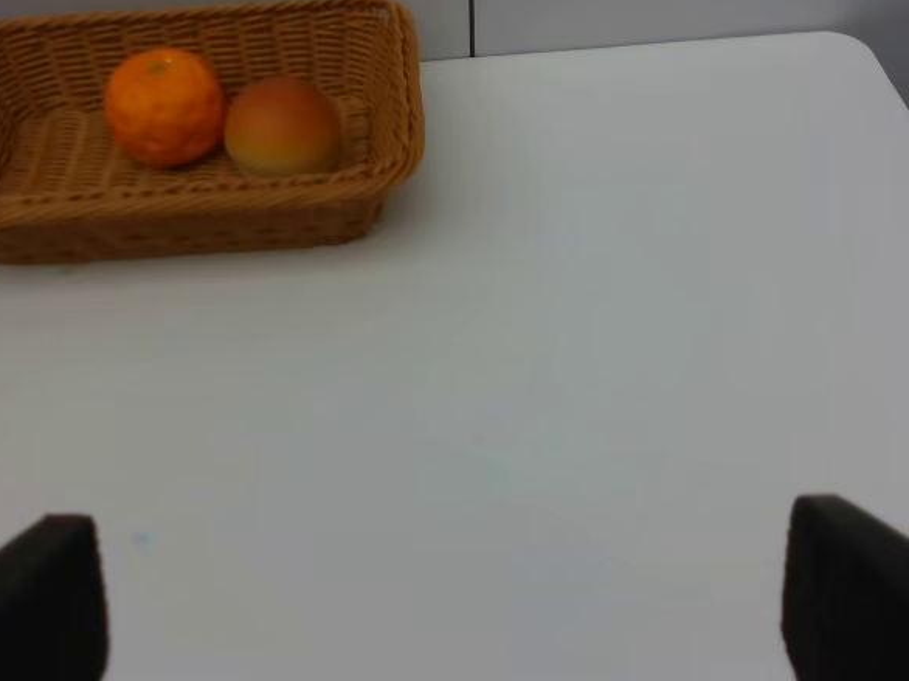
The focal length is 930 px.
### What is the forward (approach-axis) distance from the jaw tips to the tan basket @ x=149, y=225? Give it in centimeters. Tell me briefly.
Roughly 39.6 cm.

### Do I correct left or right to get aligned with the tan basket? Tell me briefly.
From what I can see, left.

